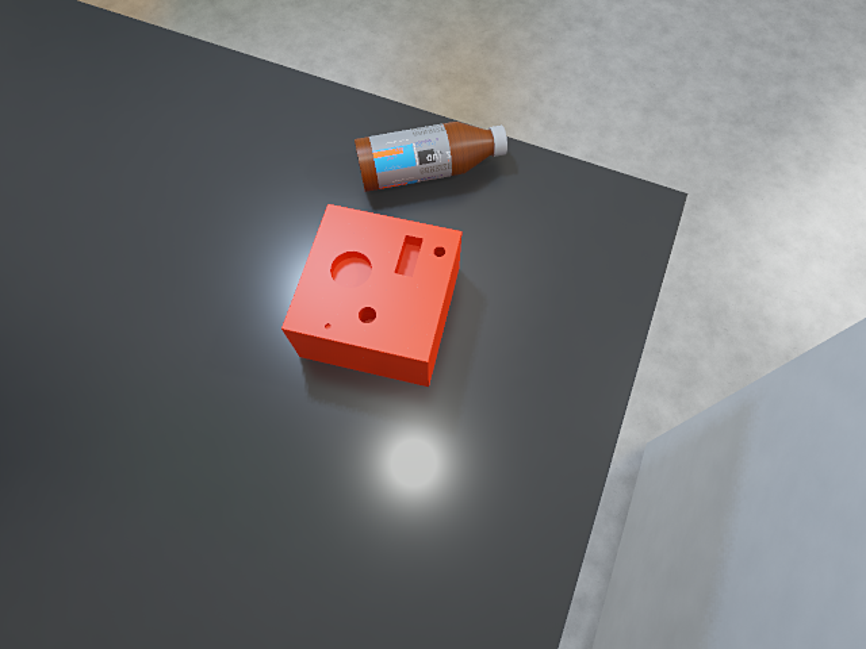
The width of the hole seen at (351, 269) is 4 centimetres.
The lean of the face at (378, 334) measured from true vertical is 90 degrees.
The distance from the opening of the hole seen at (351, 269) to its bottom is 1 centimetre.
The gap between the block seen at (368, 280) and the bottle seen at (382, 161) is 5 centimetres.
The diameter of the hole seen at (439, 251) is 1 centimetre.
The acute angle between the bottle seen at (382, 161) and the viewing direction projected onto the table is 78 degrees.
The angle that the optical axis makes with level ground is 67 degrees.
